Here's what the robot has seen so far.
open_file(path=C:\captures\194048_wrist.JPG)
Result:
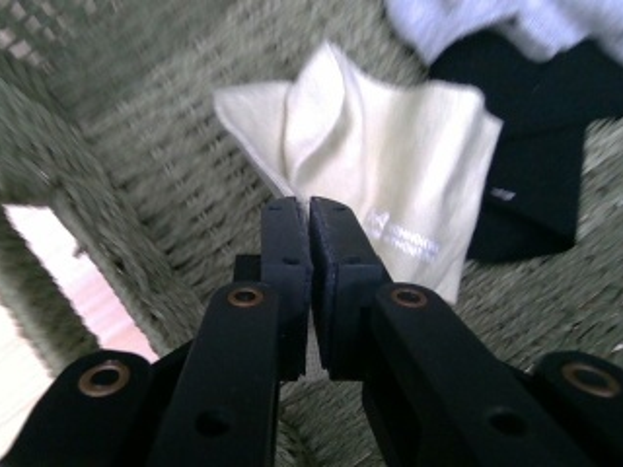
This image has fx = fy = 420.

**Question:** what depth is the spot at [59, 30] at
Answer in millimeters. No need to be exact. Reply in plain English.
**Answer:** Along the camera's viewing axis, the spot at [59, 30] is 188 millimetres out.

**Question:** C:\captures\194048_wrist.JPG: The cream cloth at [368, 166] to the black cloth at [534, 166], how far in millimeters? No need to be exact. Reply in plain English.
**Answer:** The Euclidean distance from the cream cloth at [368, 166] to the black cloth at [534, 166] measures 73 millimetres.

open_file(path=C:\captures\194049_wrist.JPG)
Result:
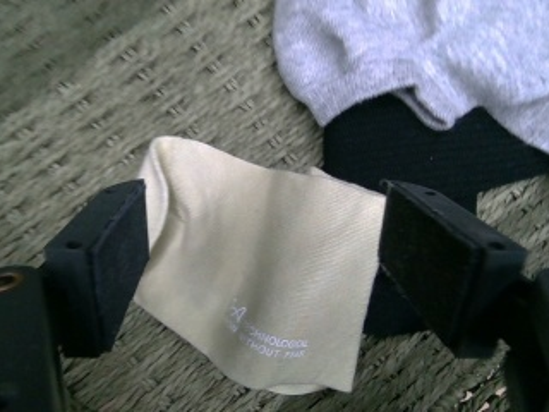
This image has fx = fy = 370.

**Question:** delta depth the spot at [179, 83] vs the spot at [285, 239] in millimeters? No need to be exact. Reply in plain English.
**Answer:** Along the optical axis, the spot at [179, 83] is offset behind the spot at [285, 239] by 21 millimetres.

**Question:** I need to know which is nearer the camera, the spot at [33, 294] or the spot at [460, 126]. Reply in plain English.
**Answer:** Of the spot at [33, 294] and the spot at [460, 126], the one in front from the camera's view is the spot at [33, 294].

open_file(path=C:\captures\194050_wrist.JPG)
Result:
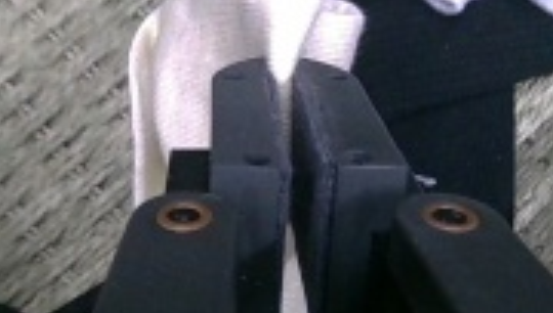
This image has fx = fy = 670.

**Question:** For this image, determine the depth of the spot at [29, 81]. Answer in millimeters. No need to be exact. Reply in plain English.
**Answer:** The depth of the spot at [29, 81] is 232 millimetres.

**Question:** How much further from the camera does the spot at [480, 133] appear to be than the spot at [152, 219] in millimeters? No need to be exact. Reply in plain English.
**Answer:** The front-to-back separation from the spot at [152, 219] back to the spot at [480, 133] is 156 millimetres.

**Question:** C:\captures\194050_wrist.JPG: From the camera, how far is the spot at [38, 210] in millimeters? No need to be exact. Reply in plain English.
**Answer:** The spot at [38, 210] is at a depth of 232 millimetres.

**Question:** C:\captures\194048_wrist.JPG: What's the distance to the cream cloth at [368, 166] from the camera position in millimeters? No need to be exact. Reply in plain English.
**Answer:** From where the picture was taken, the cream cloth at [368, 166] is about 177 millimetres away.

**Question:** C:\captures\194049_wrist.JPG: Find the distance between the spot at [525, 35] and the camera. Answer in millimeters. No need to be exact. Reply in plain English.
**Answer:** The spot at [525, 35] lies at roughly 151 millimetres from the camera.

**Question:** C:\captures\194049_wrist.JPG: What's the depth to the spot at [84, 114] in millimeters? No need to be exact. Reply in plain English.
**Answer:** The estimated depth of the spot at [84, 114] from the camera is 149 millimetres.

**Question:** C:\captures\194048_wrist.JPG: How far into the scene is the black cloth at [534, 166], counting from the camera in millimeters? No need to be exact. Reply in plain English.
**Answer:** Relative to the camera, the black cloth at [534, 166] sits at a depth of 190 millimetres.

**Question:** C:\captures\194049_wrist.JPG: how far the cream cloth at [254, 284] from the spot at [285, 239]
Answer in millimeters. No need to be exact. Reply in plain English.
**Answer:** The distance from the cream cloth at [254, 284] to the spot at [285, 239] is 22 millimetres.

